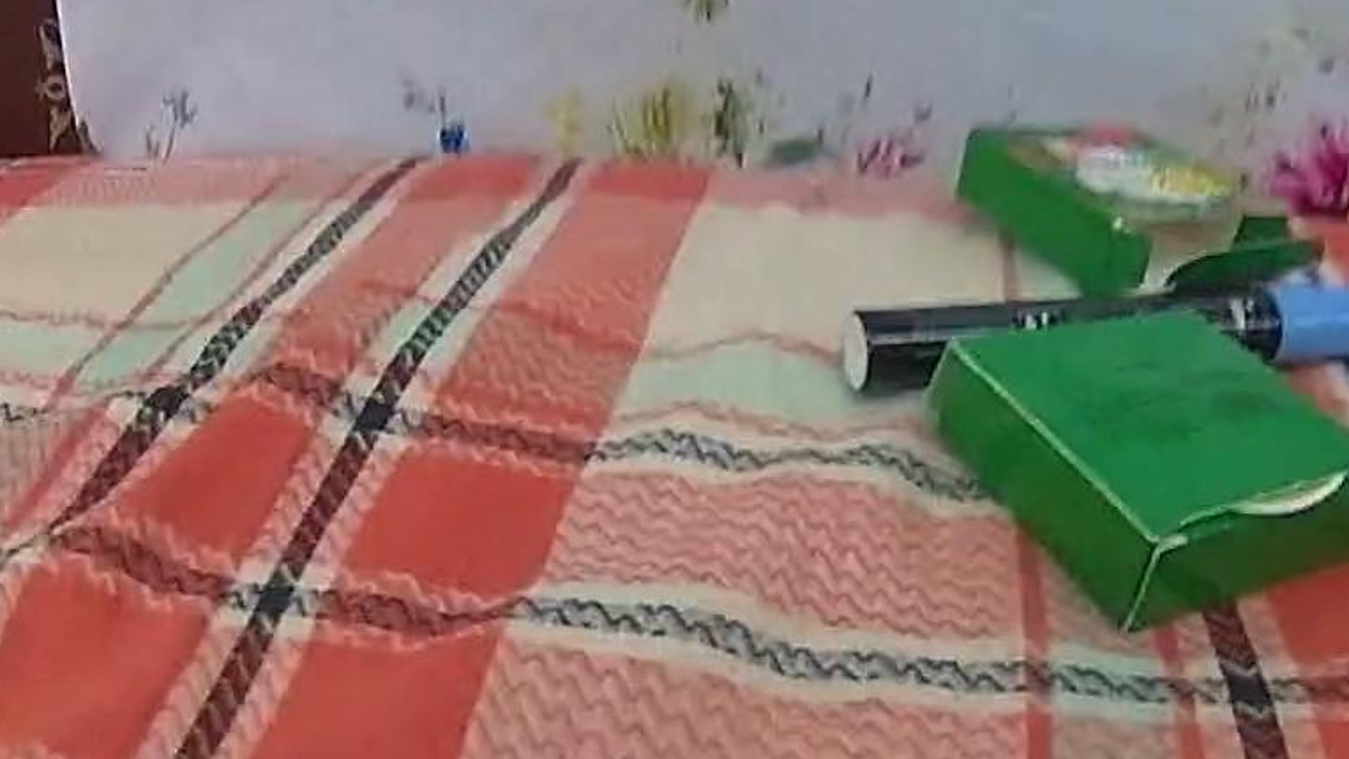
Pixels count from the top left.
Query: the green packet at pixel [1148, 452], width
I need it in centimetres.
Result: 7 cm
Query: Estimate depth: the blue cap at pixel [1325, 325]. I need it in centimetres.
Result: 26 cm
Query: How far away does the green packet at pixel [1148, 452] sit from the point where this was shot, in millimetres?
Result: 199 mm
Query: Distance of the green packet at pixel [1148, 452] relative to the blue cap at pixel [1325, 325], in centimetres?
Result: 9 cm
